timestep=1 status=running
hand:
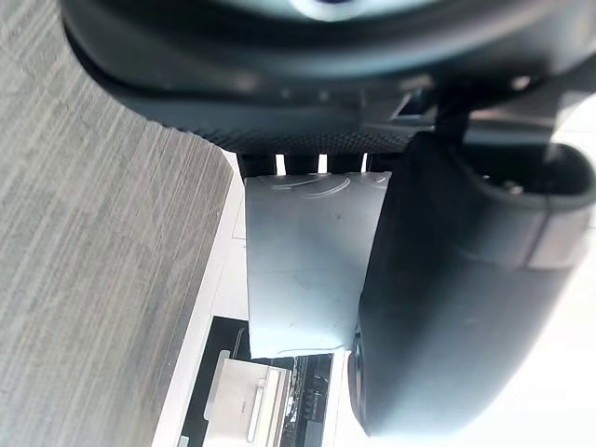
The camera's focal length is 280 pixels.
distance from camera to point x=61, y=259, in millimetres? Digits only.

809

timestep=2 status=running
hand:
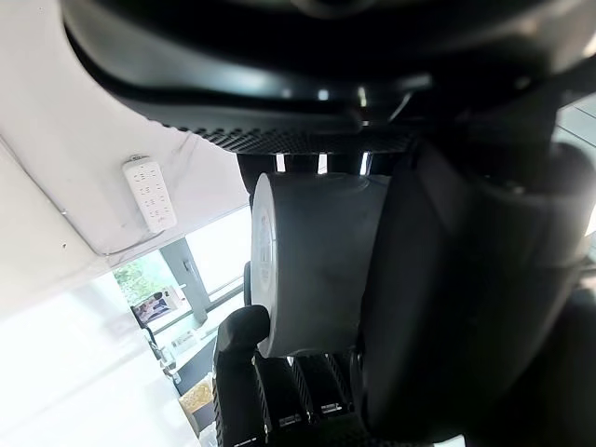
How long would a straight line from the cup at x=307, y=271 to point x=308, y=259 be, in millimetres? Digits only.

4

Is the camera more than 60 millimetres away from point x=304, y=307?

yes

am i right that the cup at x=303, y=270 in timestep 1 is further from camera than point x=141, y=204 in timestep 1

no

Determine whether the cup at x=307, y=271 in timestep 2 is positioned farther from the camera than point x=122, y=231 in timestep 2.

no

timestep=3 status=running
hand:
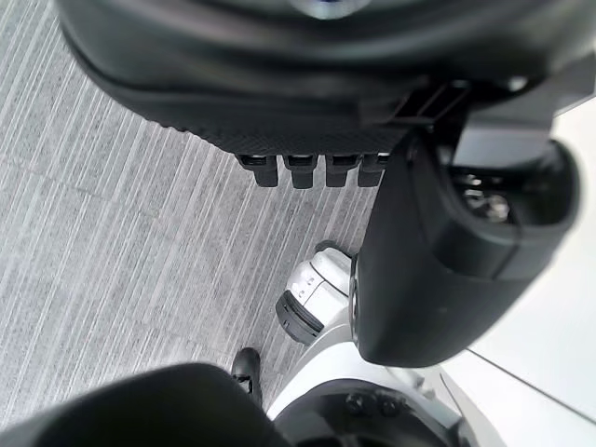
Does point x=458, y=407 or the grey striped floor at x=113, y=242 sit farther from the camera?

grey striped floor at x=113, y=242

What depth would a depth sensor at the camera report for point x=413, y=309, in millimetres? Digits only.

65

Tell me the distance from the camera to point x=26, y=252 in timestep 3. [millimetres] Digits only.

576

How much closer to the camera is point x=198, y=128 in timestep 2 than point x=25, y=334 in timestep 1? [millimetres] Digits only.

671

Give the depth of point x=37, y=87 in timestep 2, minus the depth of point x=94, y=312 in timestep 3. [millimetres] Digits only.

-129

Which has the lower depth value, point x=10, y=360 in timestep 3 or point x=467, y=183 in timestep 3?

point x=467, y=183 in timestep 3

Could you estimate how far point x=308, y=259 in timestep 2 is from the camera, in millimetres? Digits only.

84

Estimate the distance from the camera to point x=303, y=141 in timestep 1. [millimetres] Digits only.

73

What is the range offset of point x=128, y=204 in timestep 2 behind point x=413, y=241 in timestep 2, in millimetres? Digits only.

659

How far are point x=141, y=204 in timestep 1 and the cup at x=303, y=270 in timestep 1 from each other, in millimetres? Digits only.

1187

